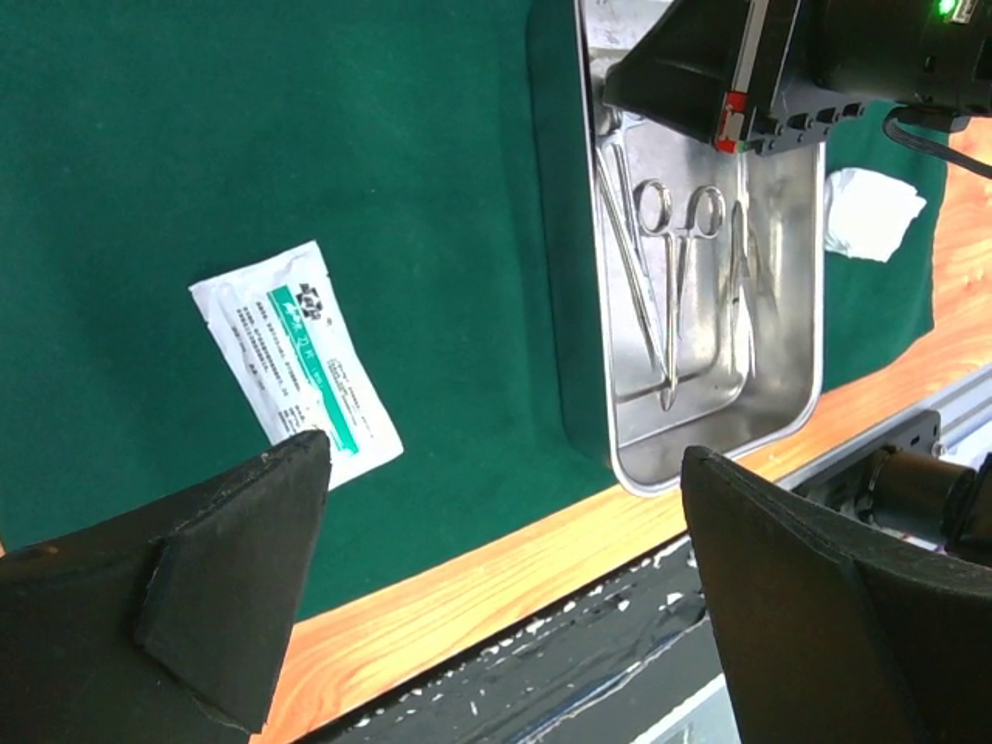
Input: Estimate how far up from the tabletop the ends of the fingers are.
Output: 12 centimeters.
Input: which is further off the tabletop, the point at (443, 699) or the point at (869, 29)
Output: The point at (869, 29).
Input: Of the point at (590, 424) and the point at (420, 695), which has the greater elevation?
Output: The point at (590, 424).
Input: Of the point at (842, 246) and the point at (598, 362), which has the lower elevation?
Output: The point at (842, 246).
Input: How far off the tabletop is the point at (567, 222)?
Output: 3 centimeters.
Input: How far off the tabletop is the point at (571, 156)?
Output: 3 centimeters.
